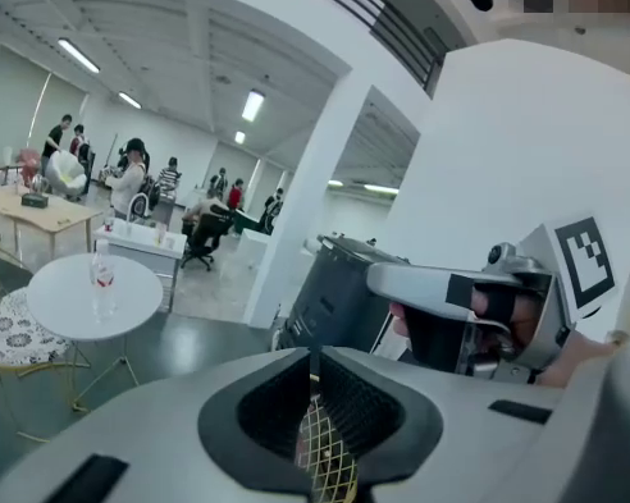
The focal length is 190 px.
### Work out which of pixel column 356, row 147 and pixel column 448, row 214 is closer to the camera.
Should be pixel column 448, row 214.

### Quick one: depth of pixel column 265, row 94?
About 2.49 metres.

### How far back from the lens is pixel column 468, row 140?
Roughly 1.27 metres.

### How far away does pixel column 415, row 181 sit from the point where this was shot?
That's 1.69 metres.

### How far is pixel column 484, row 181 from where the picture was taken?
Roughly 1.14 metres from the viewpoint.

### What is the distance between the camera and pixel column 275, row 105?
2.81 metres from the camera.

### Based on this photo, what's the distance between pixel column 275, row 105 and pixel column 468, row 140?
~2.95 metres

